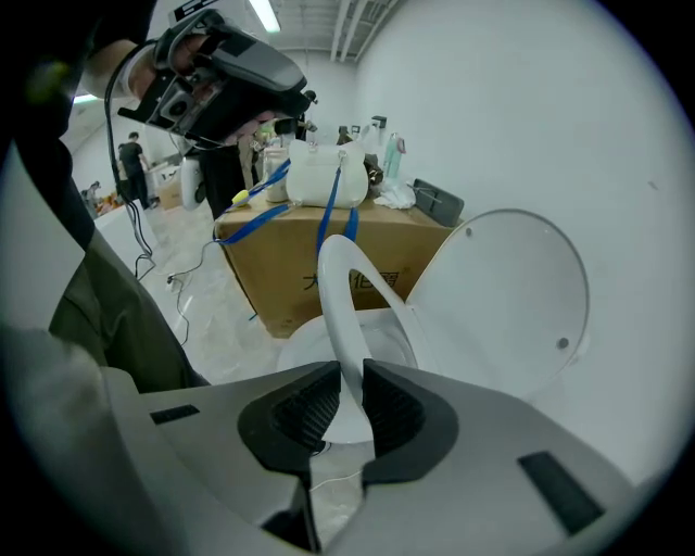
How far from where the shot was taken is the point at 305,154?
1.358 feet

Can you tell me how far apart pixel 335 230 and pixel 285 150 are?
1.039 feet

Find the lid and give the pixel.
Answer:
(512, 293)

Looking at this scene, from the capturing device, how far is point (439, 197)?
0.569 m

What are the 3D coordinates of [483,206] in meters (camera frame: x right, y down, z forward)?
(0.498, -0.270, 0.485)

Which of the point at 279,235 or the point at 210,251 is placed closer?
the point at 279,235

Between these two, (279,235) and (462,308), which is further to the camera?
(279,235)

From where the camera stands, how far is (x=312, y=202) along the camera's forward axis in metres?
0.489

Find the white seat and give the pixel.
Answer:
[338,293]

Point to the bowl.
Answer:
[294,351]

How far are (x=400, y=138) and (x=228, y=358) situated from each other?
1492 mm

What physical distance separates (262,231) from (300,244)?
0.115m

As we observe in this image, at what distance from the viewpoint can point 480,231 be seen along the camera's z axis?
29.8 cm

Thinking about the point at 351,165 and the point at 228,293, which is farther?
the point at 228,293

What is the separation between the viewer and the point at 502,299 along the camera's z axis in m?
0.251

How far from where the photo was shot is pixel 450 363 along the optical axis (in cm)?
36.4

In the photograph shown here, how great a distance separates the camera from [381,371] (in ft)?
0.285

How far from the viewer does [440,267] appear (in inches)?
16.34

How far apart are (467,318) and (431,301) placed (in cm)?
12.9

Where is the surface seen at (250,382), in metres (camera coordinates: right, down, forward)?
(-0.050, 0.052, 0.067)
